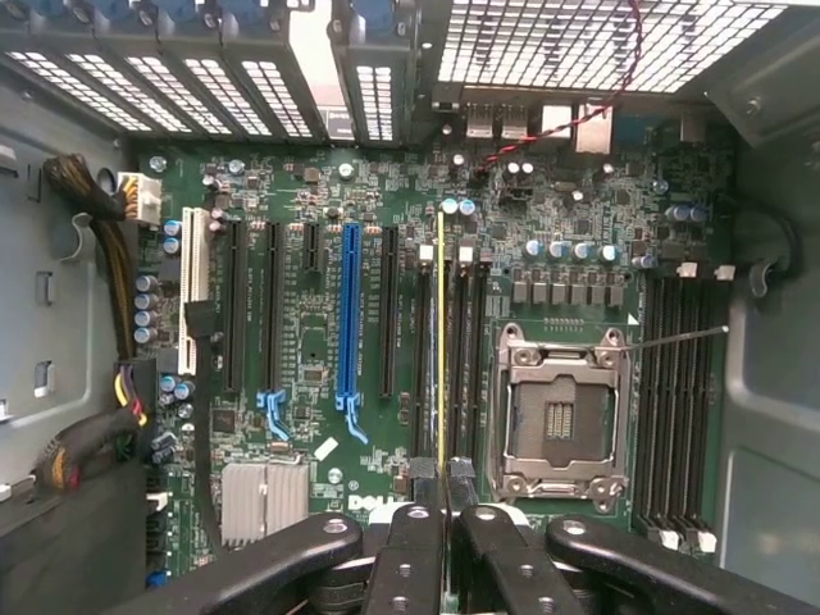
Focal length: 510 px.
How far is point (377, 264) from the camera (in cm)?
27.2
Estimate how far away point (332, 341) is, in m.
0.273
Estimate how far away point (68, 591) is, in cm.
19.2
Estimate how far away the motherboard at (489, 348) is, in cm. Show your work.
True size ≈ 30.8 cm
Endpoints: (156, 360), (721, 341)
Size in the image = √((721 − 156)² + (360 − 341)²) = 565 px
Distance from the camera = focal length × true size ÷ size in the image = 510 × 30.8 ÷ 565 = 27.8 cm
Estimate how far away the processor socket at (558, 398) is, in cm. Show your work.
True size ≈ 8.4 cm
Endpoints: (553, 497), (561, 344)
Size in the image = √((561 − 553)² + (497 − 344)²) = 153 px
Distance from the camera = focal length × true size ÷ size in the image = 510 × 8.4 ÷ 153 = 28.0 cm
